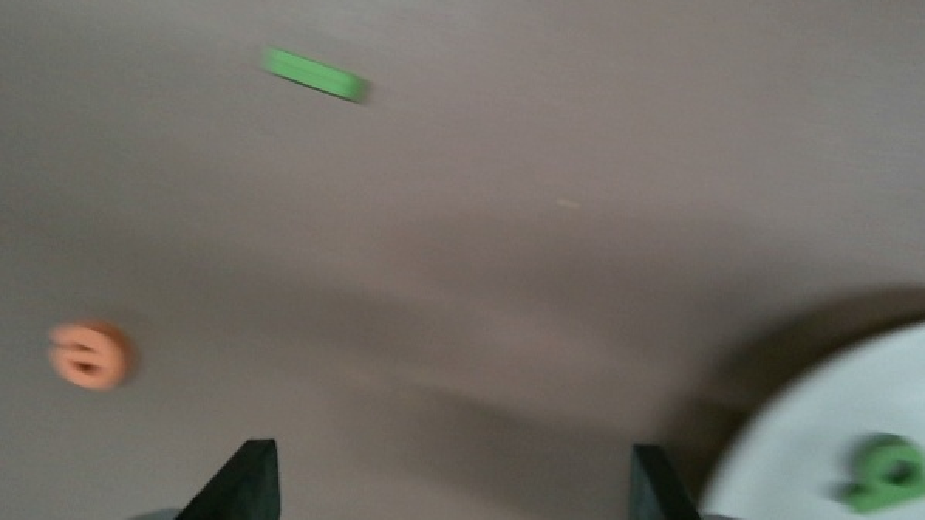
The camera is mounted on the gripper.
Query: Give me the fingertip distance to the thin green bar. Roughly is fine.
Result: 14cm
